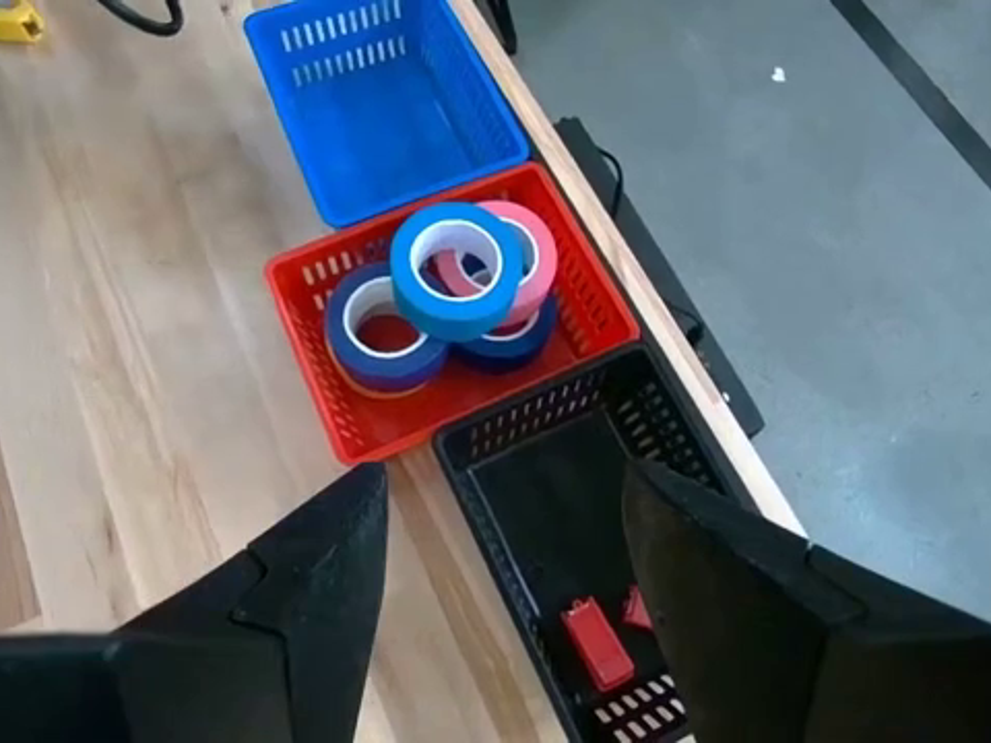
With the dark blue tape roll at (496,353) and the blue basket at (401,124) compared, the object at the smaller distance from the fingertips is the dark blue tape roll.
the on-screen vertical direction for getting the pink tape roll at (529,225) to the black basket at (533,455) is down
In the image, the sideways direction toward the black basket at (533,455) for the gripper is right.
